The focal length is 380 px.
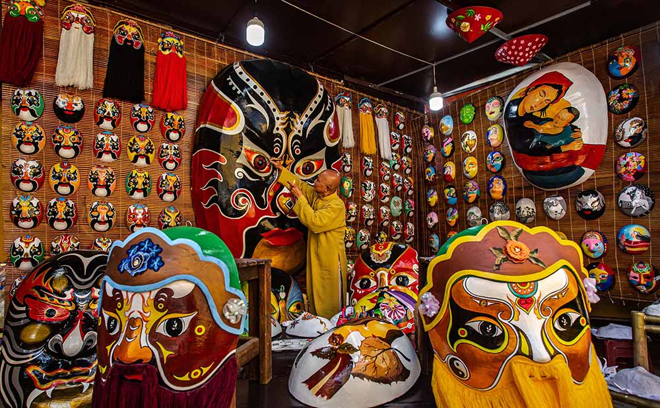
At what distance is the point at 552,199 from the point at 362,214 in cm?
192

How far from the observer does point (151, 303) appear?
4.15ft

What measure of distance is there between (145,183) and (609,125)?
3.82 metres

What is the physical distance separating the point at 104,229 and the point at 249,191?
1082 mm

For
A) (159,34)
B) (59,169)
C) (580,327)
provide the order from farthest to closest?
1. (159,34)
2. (59,169)
3. (580,327)

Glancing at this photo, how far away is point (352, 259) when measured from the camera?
4289mm

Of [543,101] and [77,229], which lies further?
[543,101]

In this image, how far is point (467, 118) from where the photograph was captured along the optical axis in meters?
4.33

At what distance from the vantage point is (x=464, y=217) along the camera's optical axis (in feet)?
14.3

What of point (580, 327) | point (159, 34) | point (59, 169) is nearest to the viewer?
point (580, 327)

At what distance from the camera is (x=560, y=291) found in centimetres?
145

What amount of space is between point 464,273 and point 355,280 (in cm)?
184

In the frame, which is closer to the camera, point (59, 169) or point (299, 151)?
point (59, 169)

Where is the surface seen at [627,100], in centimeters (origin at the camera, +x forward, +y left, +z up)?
(304, -240, 83)

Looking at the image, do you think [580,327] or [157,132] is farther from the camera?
[157,132]

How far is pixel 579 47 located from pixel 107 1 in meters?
4.39

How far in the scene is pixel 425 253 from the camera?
197 inches

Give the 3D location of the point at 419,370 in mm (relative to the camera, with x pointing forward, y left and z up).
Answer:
(1903, -452, -838)

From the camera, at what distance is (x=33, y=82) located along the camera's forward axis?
259cm

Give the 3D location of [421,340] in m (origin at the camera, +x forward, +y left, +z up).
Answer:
(2.06, -0.50, -0.74)

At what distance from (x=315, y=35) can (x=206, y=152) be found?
159 cm

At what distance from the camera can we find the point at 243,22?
3.37 metres

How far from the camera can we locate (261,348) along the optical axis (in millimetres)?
2041
